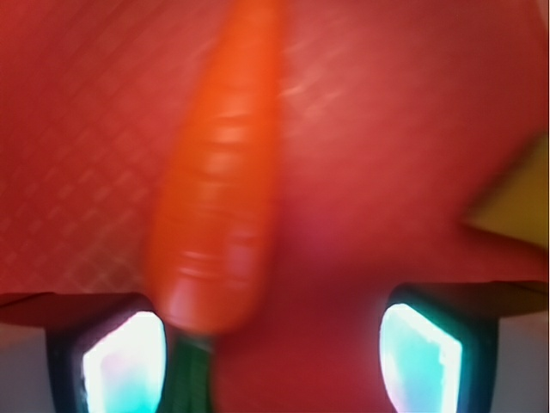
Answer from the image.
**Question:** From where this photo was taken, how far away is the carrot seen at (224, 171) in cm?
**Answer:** 8.6 centimetres or so.

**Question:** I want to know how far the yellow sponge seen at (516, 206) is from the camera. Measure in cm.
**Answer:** It's roughly 9.9 centimetres from the lens.

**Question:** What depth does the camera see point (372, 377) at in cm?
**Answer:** Looks like 11.8 centimetres.

